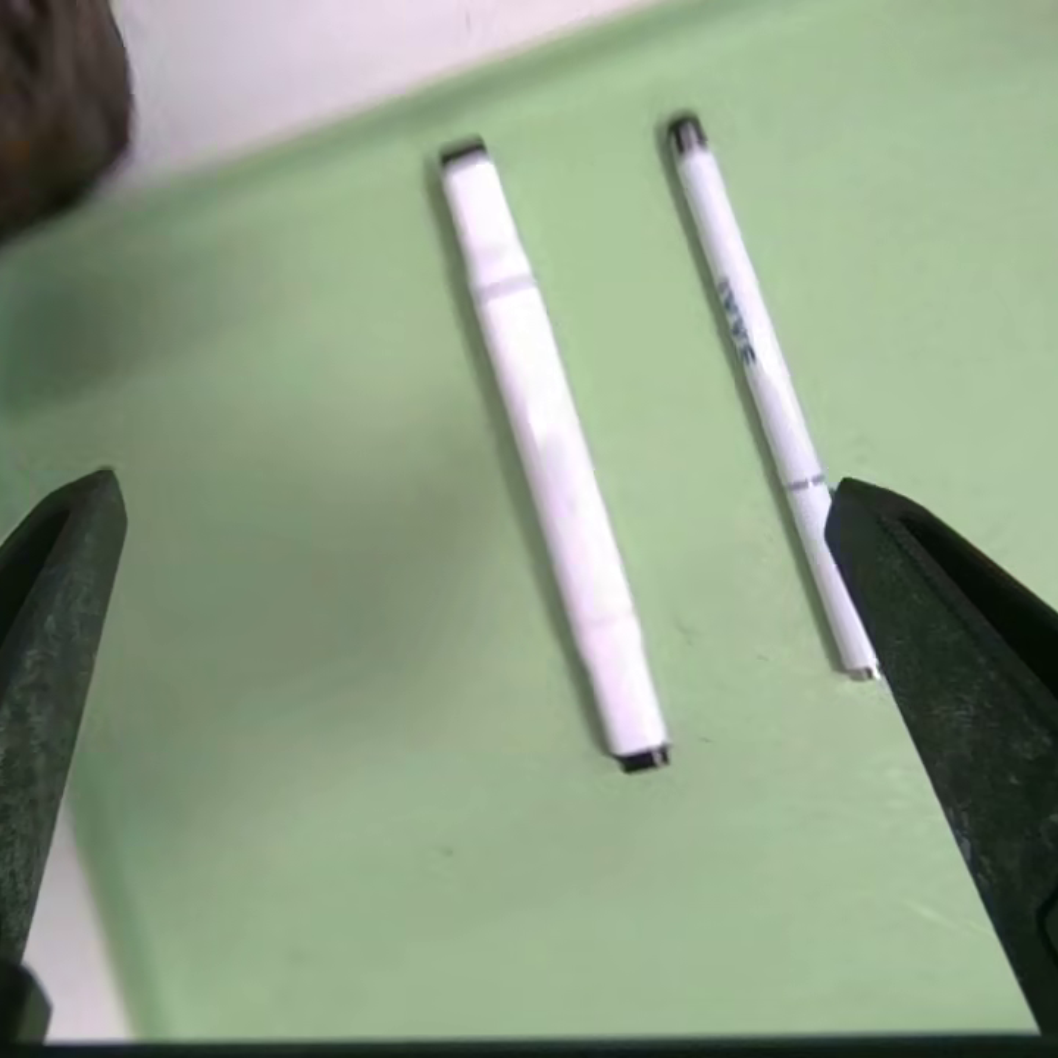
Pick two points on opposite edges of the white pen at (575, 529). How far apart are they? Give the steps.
Real size ≈ 15.3 cm
Endpoints: (461, 144), (647, 769)
Size in the image = √((647 - 461)² + (769 - 144)²) = 652 px
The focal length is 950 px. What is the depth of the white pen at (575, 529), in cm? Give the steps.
Distance = focal length × real size / size in the image = 950 × 15.3 / 652 = 22.3 cm
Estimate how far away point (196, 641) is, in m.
0.24
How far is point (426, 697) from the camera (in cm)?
23.4
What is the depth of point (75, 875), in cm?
24.7
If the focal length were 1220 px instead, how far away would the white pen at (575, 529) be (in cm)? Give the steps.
Distance = focal length × real size / size in the image = 1220 × 15.3 / 652 = 28.6 cm
